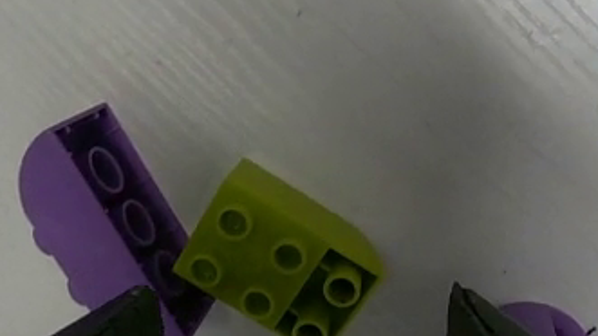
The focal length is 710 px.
If the purple half-round lego at (102, 217) stays put and the glossy lime brick at (270, 250) is nudged so they separate, which way is the glossy lime brick at (270, 250) nudged, right or left, as the camera sees it?
1) right 2) left
1)
Suppose someone mistakenly exchanged the positions of the purple half-round lego at (102, 217) and the glossy lime brick at (270, 250). Would the glossy lime brick at (270, 250) end up on the left or right of the purple half-round lego at (102, 217) from this camera's view?
1) right 2) left
2)
